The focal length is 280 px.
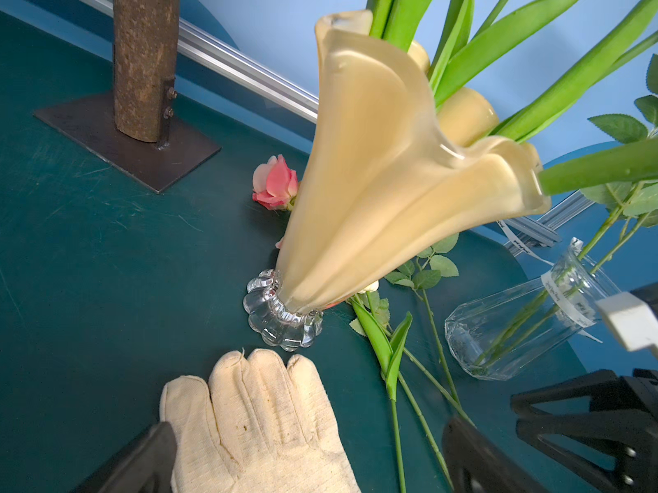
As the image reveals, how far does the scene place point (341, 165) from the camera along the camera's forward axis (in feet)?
0.500

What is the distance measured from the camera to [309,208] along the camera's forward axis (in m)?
0.181

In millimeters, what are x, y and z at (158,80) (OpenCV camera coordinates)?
(-171, -155, 275)

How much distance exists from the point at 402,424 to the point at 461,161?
10.35 inches

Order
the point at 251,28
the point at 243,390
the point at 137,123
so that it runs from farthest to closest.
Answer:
1. the point at 251,28
2. the point at 137,123
3. the point at 243,390

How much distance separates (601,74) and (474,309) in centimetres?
28.7

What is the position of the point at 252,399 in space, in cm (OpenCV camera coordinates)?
(-6.1, 11.4, 20.9)

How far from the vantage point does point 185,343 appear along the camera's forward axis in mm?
216

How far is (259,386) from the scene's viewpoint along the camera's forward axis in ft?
0.710

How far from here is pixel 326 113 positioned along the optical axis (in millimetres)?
145

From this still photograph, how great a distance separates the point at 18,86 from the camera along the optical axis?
27.7 centimetres

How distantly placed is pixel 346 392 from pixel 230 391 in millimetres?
116

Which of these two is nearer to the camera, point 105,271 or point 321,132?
point 321,132

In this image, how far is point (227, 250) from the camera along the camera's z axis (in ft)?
0.955

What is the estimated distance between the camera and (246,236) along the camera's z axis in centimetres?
31.7

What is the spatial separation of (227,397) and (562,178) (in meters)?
0.238

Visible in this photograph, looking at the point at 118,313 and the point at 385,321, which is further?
the point at 385,321

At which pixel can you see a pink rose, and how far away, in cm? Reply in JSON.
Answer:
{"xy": [274, 183], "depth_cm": 34.3}
